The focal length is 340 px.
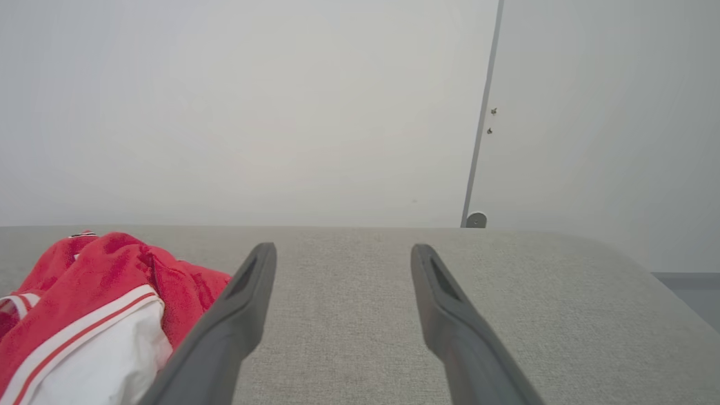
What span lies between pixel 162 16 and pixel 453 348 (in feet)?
2.072

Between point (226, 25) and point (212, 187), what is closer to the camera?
point (226, 25)

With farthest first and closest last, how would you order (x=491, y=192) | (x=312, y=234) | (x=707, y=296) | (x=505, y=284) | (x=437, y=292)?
(x=707, y=296), (x=491, y=192), (x=312, y=234), (x=505, y=284), (x=437, y=292)

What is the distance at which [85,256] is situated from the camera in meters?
0.256

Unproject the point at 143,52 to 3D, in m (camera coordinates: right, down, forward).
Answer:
(-0.356, -0.246, 0.530)

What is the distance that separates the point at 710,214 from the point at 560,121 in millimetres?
429

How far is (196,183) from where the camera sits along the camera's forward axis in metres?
0.647

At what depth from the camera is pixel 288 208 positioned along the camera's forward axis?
678 millimetres

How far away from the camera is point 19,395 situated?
18.9 centimetres

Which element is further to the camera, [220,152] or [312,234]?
[220,152]

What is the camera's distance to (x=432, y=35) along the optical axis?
540 millimetres

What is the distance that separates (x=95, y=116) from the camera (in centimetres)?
57.6

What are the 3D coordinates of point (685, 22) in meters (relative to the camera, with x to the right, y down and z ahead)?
(0.548, -0.303, 0.573)

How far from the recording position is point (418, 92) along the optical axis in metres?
0.581

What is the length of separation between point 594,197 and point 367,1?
60.2cm

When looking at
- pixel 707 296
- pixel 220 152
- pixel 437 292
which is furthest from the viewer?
pixel 707 296

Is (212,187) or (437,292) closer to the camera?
(437,292)

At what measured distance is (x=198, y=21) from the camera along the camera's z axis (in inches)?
20.20

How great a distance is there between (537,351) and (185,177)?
0.617 m

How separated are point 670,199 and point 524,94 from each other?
413 millimetres

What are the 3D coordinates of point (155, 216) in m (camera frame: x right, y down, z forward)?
(-0.414, 0.029, 0.670)

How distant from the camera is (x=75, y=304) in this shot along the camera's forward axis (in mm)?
229

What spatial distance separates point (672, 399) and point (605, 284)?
14.5cm
